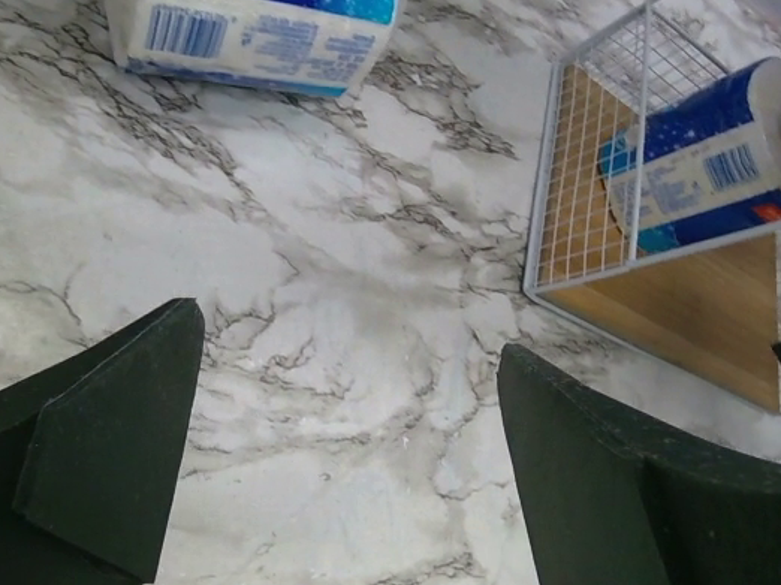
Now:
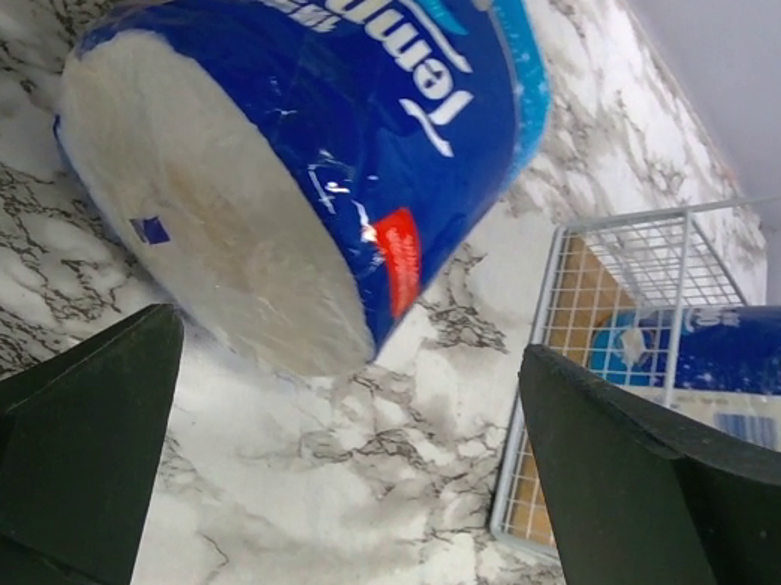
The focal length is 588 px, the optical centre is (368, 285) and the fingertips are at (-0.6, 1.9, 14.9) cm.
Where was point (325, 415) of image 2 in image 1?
[358, 187]
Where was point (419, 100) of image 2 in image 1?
out of view
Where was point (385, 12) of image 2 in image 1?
out of view
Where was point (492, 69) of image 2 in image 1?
out of view
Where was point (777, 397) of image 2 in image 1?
[747, 124]
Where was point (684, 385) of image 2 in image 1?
[675, 147]
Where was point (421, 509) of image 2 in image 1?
[454, 267]
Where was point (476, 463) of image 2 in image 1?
[502, 240]
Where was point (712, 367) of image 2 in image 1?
[694, 124]
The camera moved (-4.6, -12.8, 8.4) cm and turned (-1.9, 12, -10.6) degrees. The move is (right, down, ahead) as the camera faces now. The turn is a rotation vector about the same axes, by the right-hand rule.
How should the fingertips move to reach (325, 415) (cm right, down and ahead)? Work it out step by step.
In image 1: (358, 187)
Lens distortion: small
With the camera's turn undone = (358, 187) rotated by (1.9, -12, 10.6) degrees = (254, 153)
Parallax in y = 153 - 415 = -262 px
Pixels from centre = 153 - 285 = -132 px
Depth = (focal length * move down - pixels from centre * move ahead) / parallax = (588 * (-12.8) - (-132) * 8.4) / (-262) = (-7526.4 - (-1108.8)) / (-262) = -6417.6 / (-262) = 24.5 cm
Right of the camera = (x - centre x) * depth / focal length = (325 - 368) * 24.5 / 588 = -1.8 cm
Down from the camera = (y - centre y) * depth / focal length = (415 - 285) * 24.5 / 588 = 5.4 cm
Offset = (right, down, depth) - fingertips = (-1.8, 5.4, 24.5) - (-0.6, 1.9, 14.9) = (-1.2, 3.5, 9.6) cm
Between the fingers? no
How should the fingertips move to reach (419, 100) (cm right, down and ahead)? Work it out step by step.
In image 1: out of view, so can't triangulate
Estimated depth: about 13.5 cm
Right of the camera = (x - centre x) * depth / focal length = (419 - 368) * 13.5 / 588 = 1.2 cm
Down from the camera = (y - centre y) * depth / focal length = (100 - 285) * 13.5 / 588 = -4.2 cm
Offset = (right, down, depth) - fingertips = (1.2, -4.2, 13.5) - (-0.6, 1.9, 14.9) = (1.8, -6.1, -1.4) cm
Between the fingers? no
